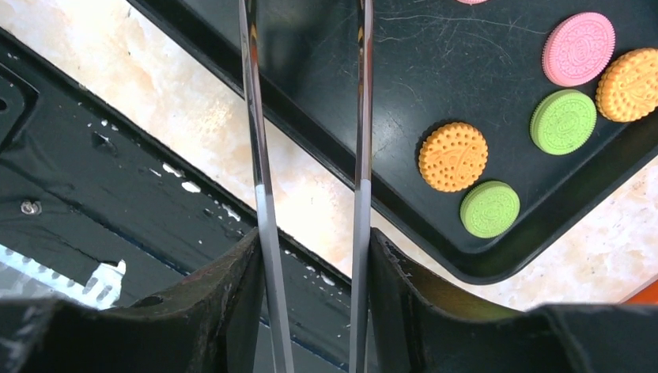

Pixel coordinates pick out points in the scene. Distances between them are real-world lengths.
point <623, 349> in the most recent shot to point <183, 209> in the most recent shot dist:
24 centimeters.
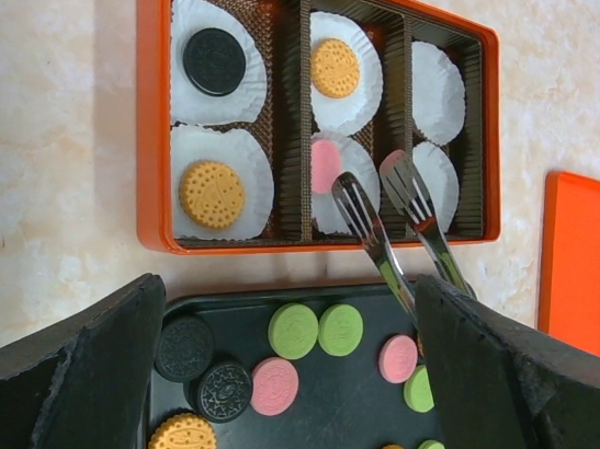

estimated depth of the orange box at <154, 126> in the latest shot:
28 centimeters.
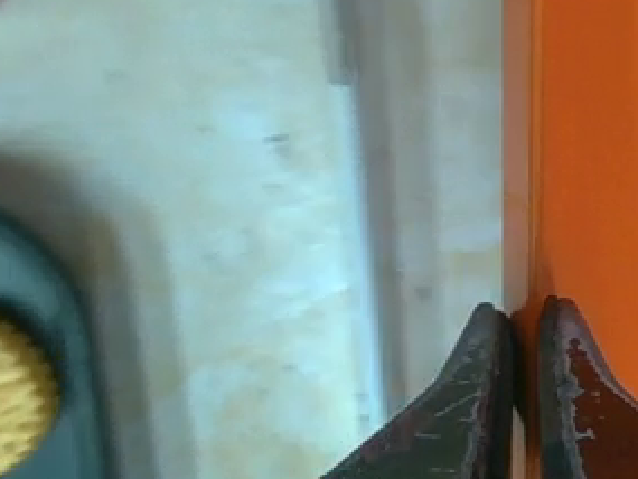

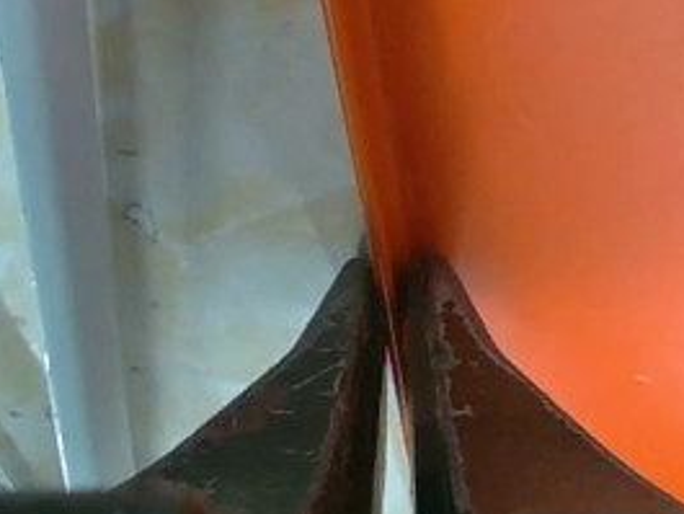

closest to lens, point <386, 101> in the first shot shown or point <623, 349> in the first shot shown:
Point <623, 349> in the first shot shown.
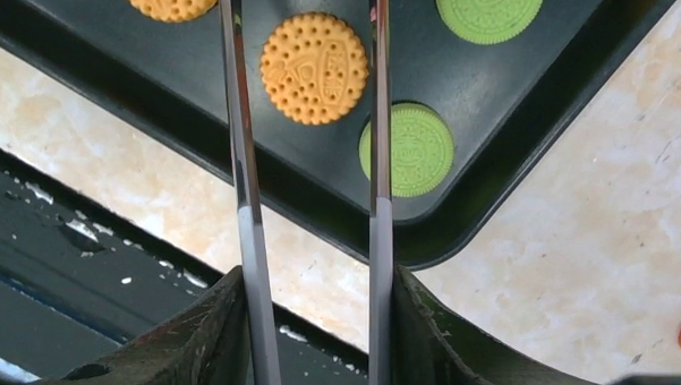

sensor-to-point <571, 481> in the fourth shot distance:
8 centimeters.
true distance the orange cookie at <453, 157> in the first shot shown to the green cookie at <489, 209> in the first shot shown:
6 centimeters.
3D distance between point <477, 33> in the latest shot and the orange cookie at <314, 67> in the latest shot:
7 centimeters.
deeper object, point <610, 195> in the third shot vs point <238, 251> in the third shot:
Point <238, 251> in the third shot.
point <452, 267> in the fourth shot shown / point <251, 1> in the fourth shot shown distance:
5 centimeters.
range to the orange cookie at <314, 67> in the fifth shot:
22 centimeters.
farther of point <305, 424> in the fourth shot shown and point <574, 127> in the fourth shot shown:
Point <574, 127> in the fourth shot shown.
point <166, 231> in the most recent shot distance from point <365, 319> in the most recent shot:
12 centimeters.
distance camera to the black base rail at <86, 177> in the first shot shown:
22 centimeters.
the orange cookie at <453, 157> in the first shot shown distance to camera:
23 centimeters.
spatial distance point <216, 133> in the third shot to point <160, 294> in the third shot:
5 centimeters.
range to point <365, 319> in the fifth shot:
28 centimeters.
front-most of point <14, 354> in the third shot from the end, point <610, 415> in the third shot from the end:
Point <610, 415> in the third shot from the end.
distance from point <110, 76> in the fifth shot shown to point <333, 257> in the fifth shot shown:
14 centimeters.
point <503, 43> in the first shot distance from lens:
22 centimeters.
